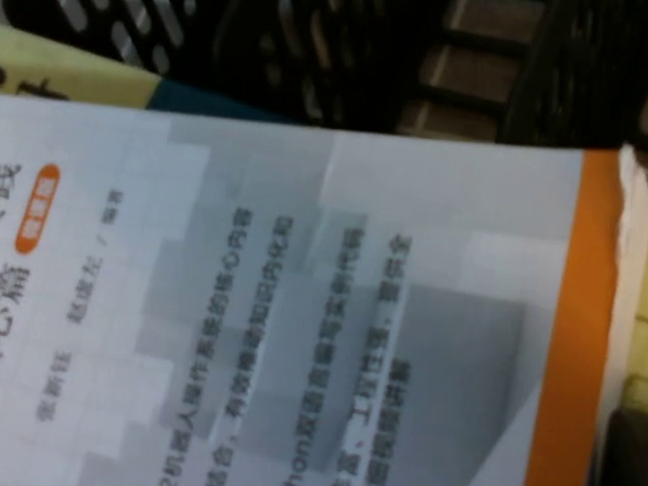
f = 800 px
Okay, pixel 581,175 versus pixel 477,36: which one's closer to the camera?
Pixel 581,175.
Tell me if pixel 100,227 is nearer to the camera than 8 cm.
No.
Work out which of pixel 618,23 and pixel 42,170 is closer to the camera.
Pixel 42,170.
